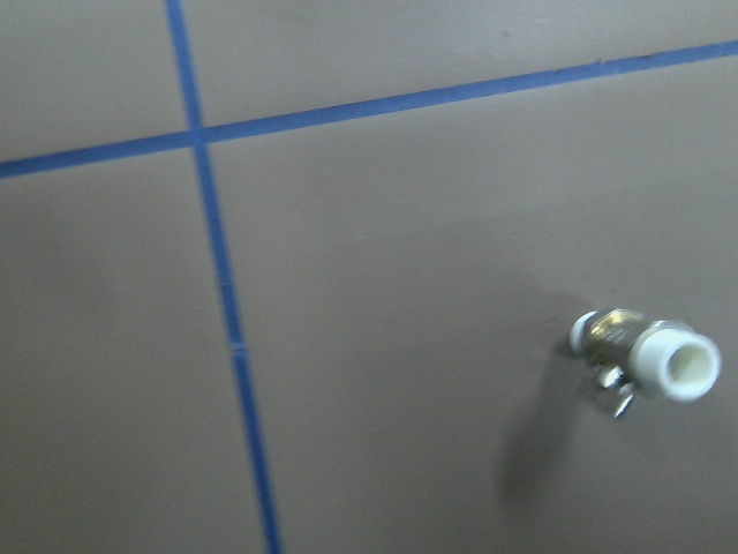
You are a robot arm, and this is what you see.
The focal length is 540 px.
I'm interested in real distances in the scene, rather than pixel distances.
<question>How far off is the spot at pixel (x=162, y=384) from the spot at pixel (x=680, y=538)? Roughly is fine.</question>
<answer>~37 cm</answer>
<question>From the camera's point of view, is the spot at pixel (x=36, y=106) or the spot at pixel (x=680, y=538) farther away?</question>
<answer>The spot at pixel (x=680, y=538) is further away.</answer>
<question>depth from camera for the spot at pixel (x=2, y=241)
Roughly is fine.</question>
<answer>Somewhere near 33 cm.</answer>
<question>Compute the depth of the spot at pixel (x=162, y=384) in camera coordinates. Roughly is fine.</question>
<answer>It's roughly 34 cm from the lens.</answer>
<question>I'd like the distance from the camera to the spot at pixel (x=559, y=158). Roughly is fine.</question>
<answer>36 cm or so.</answer>
<question>distance camera the spot at pixel (x=584, y=459)
Roughly is fine.</question>
<answer>Close to 37 cm.</answer>
<question>what's the real distance the spot at pixel (x=559, y=158) to the spot at pixel (x=36, y=106)
Roughly is fine.</question>
<answer>The distance is about 33 cm.</answer>
